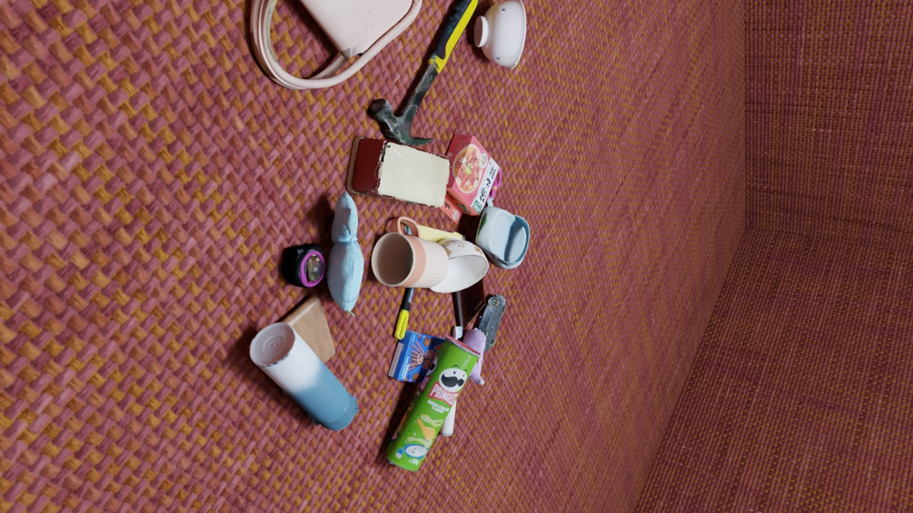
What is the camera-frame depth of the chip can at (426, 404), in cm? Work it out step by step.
Edges: (463, 344), (399, 467)
Physical size across the line of sight ~ 24.3 cm
Apparent size = sqrt((463 - 399)**2 + (467 - 344)**2) = 139 px
Focal length ~ 650 px
Depth = focal length * physical size / apparent size = 650 * 24.3 / 139 = 113.6 cm
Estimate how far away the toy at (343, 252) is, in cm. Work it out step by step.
Edges: (352, 198), (340, 307)
Physical size across the line of sight ~ 15.3 cm
Apparent size = sqrt((352 - 340)**2 + (307 - 198)**2) = 110 px
Depth = focal length * physical size / apparent size = 650 * 15.3 / 110 = 90.4 cm
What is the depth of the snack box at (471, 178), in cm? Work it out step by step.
Edges: (464, 134), (458, 222)
Physical size across the line of sight ~ 15.6 cm
Apparent size = sqrt((464 - 458)**2 + (222 - 134)**2) = 88 px
Depth = focal length * physical size / apparent size = 650 * 15.6 / 88 = 115.2 cm
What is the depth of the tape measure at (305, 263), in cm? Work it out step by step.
Edges: (280, 265), (326, 265)
Physical size across the line of sight ~ 6.1 cm
Apparent size = 326 - 280 = 46 px
Depth = focal length * physical size / apparent size = 650 * 6.1 / 46 = 86.2 cm
